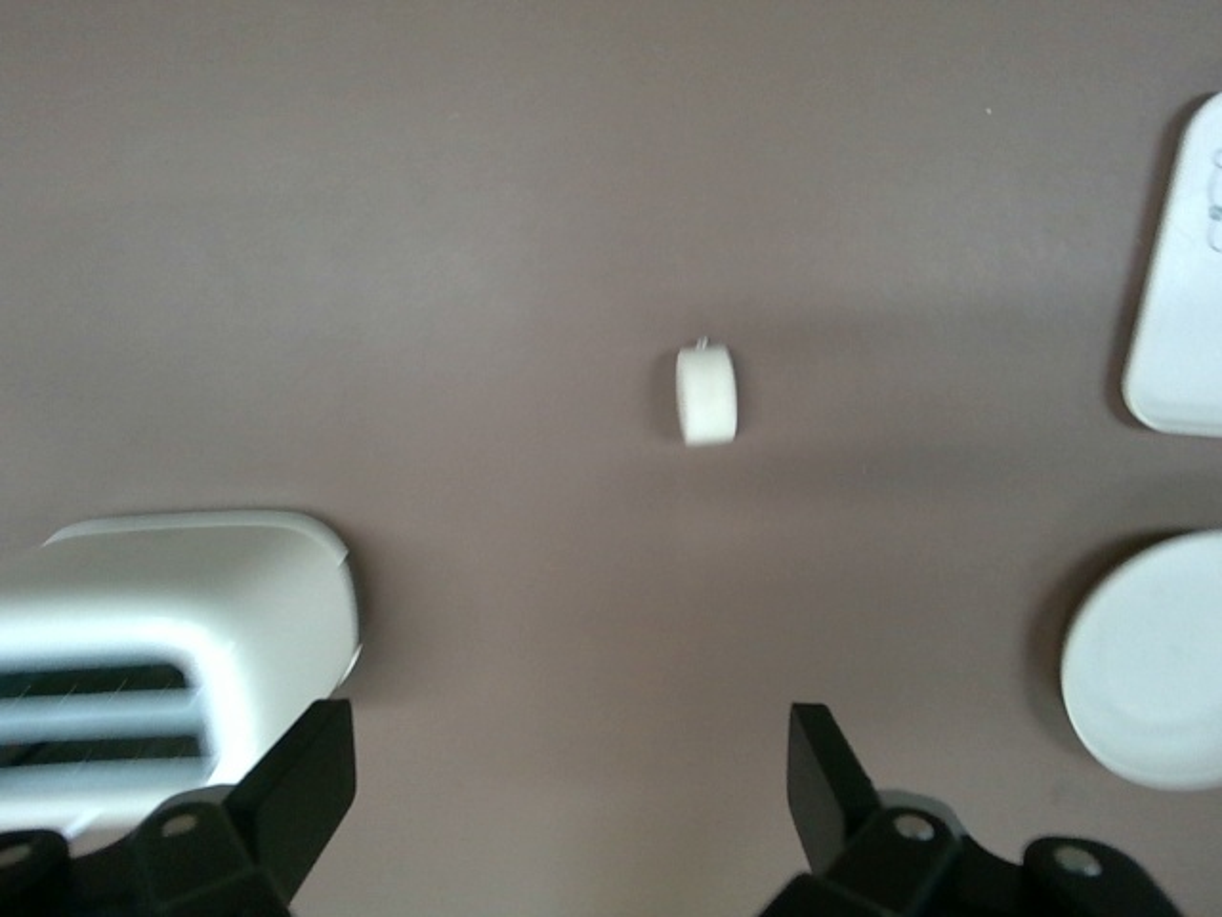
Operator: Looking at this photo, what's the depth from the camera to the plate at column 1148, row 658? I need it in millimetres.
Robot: 555
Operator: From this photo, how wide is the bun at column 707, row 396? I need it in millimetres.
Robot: 38
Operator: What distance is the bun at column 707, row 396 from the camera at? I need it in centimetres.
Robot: 47.9
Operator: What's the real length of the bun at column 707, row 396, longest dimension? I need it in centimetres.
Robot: 7.3
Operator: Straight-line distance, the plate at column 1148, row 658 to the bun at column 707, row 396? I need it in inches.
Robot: 15.8
